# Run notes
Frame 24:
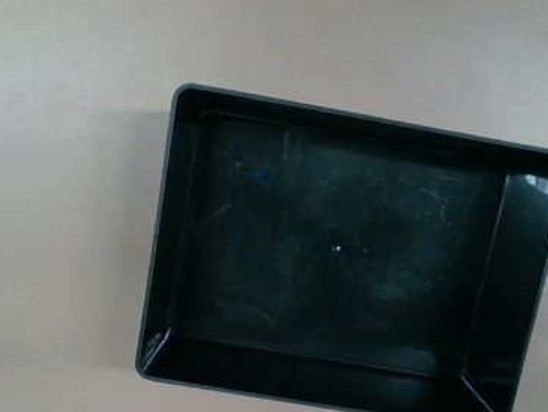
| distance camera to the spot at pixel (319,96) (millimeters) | 557 |
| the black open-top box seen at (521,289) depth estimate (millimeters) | 500 |
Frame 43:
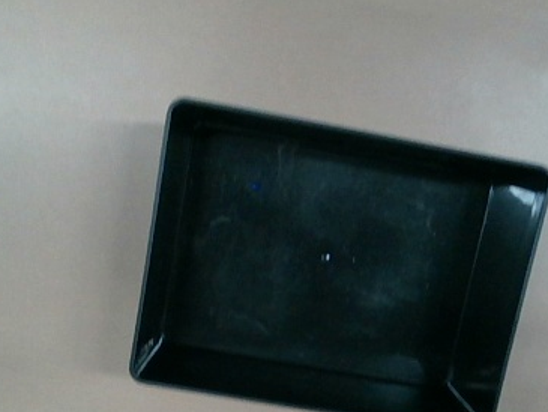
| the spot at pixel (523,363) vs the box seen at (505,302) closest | box seen at (505,302) |
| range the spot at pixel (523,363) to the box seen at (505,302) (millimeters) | 125 |
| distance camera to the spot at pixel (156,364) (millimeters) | 519 |
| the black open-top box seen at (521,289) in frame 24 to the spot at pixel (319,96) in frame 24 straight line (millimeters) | 252 |
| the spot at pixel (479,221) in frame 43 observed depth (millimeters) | 584 |
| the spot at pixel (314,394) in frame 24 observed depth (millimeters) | 490 |
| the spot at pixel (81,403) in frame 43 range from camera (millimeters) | 585 |
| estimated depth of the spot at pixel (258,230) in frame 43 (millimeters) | 579 |
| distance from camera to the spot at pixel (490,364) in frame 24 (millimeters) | 529 |
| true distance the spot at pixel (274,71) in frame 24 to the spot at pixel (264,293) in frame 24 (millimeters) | 212 |
